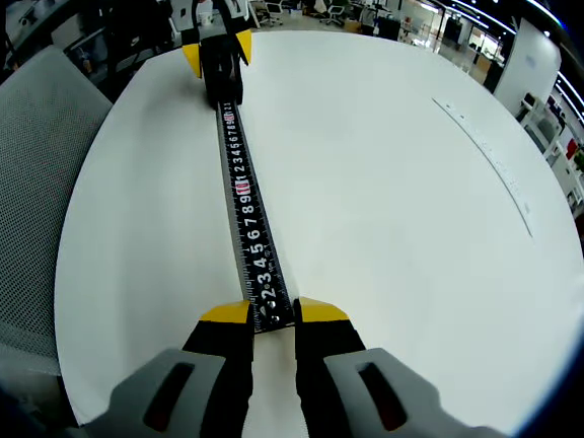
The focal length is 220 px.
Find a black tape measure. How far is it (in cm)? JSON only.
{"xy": [258, 265], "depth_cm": 12.8}
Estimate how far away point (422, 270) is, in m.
0.13
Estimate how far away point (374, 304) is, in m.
0.12
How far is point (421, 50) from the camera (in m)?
0.56
